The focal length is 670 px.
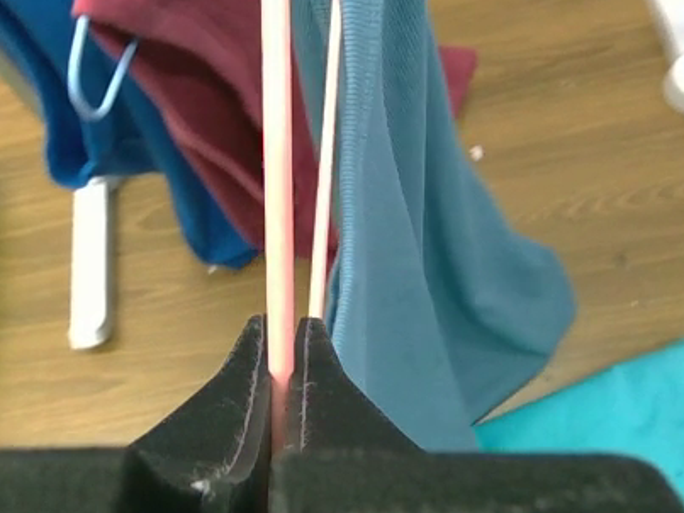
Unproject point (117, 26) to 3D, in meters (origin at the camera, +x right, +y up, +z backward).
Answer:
(-0.095, 0.098, -0.277)

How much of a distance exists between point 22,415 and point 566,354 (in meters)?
0.467

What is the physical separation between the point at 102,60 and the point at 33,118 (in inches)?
14.90

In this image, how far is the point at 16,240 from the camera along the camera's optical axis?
644 millimetres

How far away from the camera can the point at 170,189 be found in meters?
0.499

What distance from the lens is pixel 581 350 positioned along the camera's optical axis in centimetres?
54.6

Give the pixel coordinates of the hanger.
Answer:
(274,90)

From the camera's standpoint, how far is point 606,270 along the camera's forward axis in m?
0.569

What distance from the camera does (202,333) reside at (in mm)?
587

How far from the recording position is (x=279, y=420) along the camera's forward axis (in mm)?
92

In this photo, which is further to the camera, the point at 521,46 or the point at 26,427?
the point at 521,46

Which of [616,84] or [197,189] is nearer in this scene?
[197,189]

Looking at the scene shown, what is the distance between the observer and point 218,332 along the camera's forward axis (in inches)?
23.04

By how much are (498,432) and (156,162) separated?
12.68 inches

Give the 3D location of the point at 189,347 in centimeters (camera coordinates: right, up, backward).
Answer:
(-13.5, -8.0, -58.3)

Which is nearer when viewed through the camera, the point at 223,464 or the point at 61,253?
the point at 223,464

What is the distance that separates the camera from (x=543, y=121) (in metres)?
0.629

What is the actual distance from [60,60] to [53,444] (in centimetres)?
35.4
